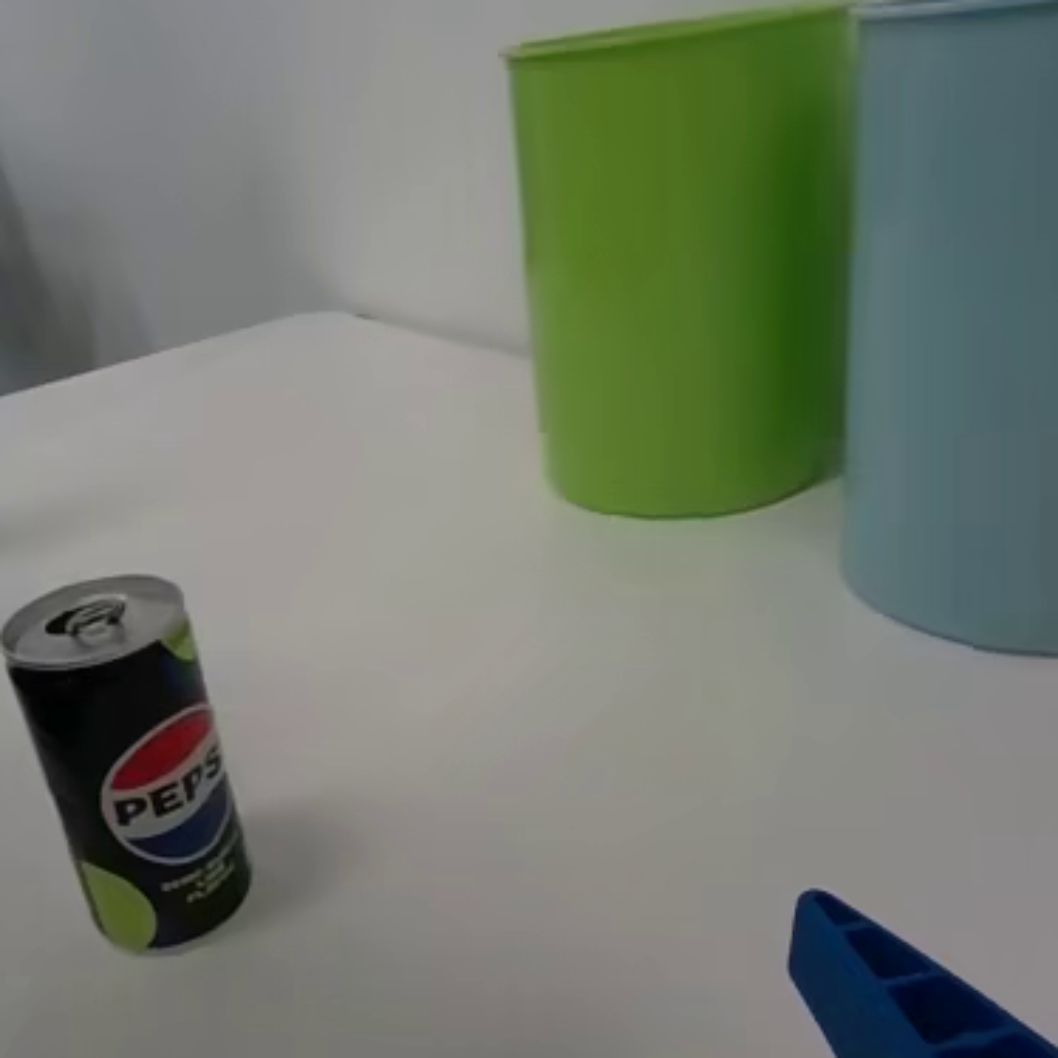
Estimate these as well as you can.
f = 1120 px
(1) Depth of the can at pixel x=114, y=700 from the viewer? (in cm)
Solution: Its depth is about 29.5 centimetres.
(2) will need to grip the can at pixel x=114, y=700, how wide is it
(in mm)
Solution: Close to 48 millimetres.
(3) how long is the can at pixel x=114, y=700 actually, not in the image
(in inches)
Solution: It comes to about 4.4 inches.
